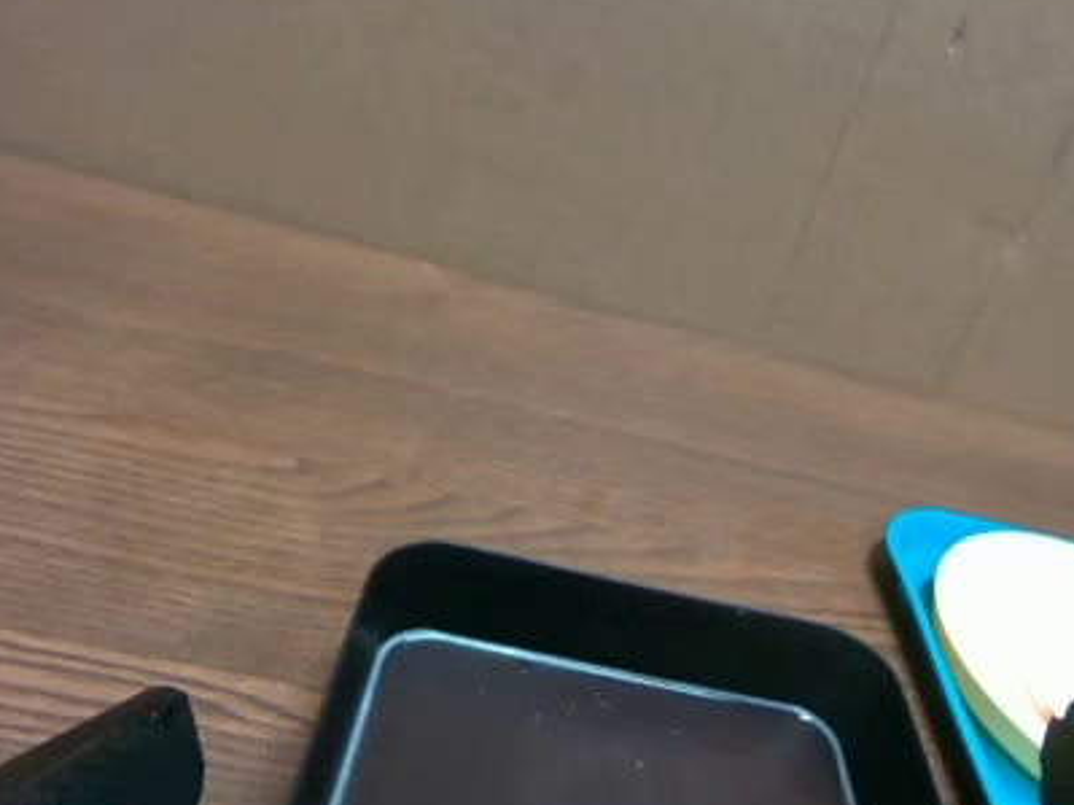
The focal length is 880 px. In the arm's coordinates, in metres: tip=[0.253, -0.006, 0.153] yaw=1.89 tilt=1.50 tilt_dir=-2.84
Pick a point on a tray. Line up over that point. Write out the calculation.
Tray: pixel (558, 698)
Where the gripper would land: below the image
Offset right in the image ≈ 0.025 m
Offset up in the image ≈ 0.153 m
Image right, in the arm's axes = (cos(yaw), sin(yaw)) = (cos(1.89), sin(1.89)) = (-0.314, 0.949)
Image up, in the arm's axes = (-sin(yaw), cos(yaw)) = (-0.949, -0.314)
Move = offset right · image right + offset up · image up = 0.025 · (-0.314, 0.949) + 0.153 · (-0.949, -0.314) = (-0.153, -0.024) m
Goal = tip + move = (0.253, -0.006) + (-0.153, -0.024) = (0.100, -0.030) m
Distance to move = √((-0.153)² + (-0.024)²) = 0.155 m
Lined up to begin with (within 0.02 m)? 0.155 ≥ 0.02, so no
